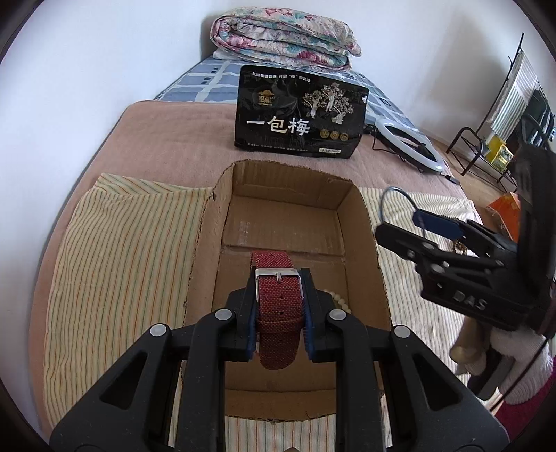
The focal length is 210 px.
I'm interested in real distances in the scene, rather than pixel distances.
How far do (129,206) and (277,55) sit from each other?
0.987 m

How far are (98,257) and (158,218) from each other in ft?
0.330

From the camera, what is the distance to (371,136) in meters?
0.511

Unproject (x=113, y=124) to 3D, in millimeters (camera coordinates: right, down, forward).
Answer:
(-372, -214, 339)

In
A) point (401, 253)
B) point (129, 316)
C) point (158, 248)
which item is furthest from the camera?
point (158, 248)

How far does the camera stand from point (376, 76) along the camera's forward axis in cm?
125.9

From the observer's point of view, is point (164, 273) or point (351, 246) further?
point (351, 246)

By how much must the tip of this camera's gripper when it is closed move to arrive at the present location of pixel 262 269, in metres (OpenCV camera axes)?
(-0.008, -0.011, -0.030)

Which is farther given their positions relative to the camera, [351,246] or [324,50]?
[324,50]

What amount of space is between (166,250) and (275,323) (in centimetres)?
19.0

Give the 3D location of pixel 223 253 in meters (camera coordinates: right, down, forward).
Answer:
(-0.063, 0.039, 0.238)

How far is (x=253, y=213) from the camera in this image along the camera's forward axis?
27.7 cm

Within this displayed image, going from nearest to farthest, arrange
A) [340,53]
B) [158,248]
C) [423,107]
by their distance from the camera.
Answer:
[158,248], [340,53], [423,107]

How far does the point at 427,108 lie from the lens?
140.6 centimetres

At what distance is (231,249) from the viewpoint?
0.798 ft

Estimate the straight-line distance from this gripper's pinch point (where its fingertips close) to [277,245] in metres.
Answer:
0.126

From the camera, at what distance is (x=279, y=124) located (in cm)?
34.2

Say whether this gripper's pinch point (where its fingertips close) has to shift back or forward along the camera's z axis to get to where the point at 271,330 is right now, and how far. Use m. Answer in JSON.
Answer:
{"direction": "back", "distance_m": 0.046}

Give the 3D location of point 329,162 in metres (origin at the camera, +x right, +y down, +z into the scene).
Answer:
(0.098, -0.110, 0.394)

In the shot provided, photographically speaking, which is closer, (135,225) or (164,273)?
(164,273)

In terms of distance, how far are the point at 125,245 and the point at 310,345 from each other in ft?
0.802

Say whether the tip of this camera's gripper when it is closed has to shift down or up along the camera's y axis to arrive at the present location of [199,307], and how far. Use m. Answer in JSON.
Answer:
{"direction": "down", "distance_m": 0.041}

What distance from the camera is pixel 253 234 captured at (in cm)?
25.8

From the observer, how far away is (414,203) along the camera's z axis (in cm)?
37.0

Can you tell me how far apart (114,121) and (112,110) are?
3.0cm

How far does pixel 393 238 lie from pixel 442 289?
59 millimetres

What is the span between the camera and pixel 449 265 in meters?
0.097
